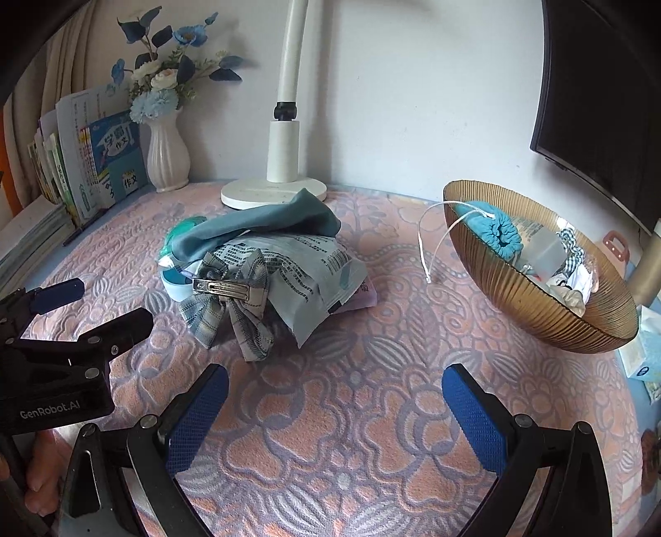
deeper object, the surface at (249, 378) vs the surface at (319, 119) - The surface at (319, 119).
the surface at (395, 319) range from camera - 190 mm.
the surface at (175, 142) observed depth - 355 mm.
